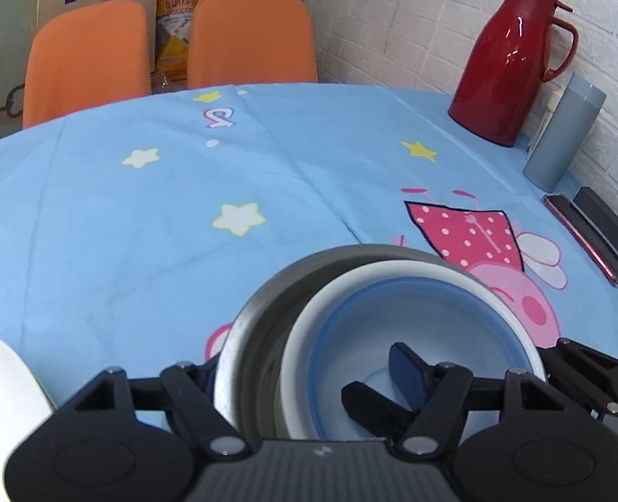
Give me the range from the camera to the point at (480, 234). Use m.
That's 0.278 m.
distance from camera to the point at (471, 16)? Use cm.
The camera is 51.2 cm from the point at (471, 16).
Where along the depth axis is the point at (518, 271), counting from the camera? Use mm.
The depth is 253 mm.
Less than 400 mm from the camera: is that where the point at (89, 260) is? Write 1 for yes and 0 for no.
1
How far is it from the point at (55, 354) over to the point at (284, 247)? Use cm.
Roughly 16.8 cm.
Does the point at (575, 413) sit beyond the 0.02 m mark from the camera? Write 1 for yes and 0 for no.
1
